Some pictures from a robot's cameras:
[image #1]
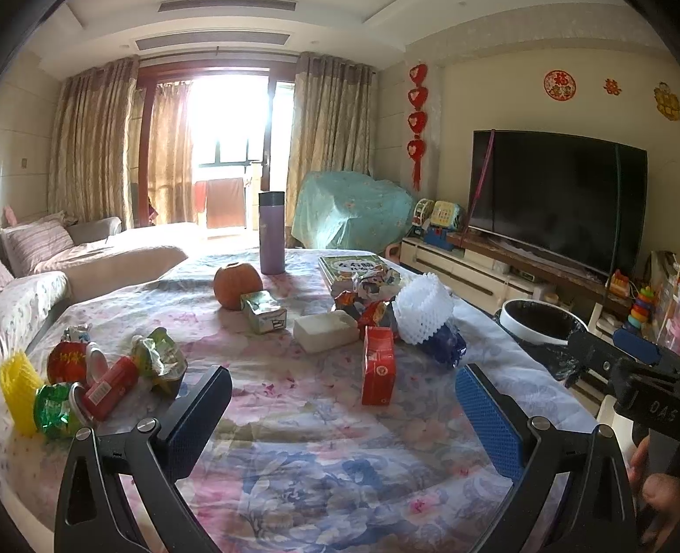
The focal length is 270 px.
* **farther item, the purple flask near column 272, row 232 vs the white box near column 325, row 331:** the purple flask
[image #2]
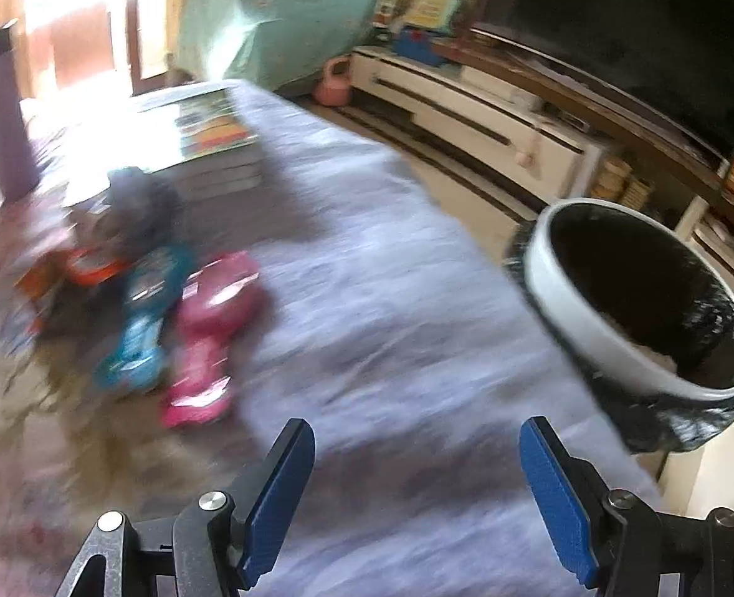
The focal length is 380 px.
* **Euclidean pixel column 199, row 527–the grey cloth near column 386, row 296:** 15.7 centimetres
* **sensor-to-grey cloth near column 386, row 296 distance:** 20.6 centimetres
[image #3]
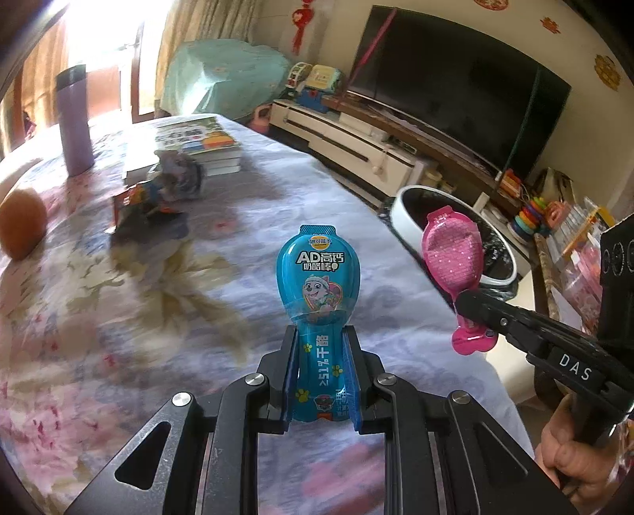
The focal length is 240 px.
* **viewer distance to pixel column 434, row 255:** 16.1 centimetres
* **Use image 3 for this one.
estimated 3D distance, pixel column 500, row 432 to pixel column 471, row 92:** 141.0 centimetres
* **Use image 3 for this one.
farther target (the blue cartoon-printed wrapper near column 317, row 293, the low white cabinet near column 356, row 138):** the low white cabinet
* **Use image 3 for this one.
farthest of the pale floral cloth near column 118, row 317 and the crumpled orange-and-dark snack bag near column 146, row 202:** the crumpled orange-and-dark snack bag
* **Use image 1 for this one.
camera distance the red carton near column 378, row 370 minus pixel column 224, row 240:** -286.6 centimetres
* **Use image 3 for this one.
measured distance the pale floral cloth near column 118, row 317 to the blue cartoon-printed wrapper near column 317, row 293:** 15.3 centimetres
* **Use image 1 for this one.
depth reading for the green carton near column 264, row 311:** 41.0 centimetres
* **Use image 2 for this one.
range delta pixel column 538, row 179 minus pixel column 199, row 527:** 105.5 centimetres
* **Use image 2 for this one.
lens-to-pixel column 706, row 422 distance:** 15.4 centimetres
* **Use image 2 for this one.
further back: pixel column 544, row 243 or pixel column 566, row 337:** pixel column 544, row 243
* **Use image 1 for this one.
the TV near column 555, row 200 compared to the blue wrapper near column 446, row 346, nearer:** the blue wrapper
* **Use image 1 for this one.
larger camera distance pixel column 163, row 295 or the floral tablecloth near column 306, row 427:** pixel column 163, row 295
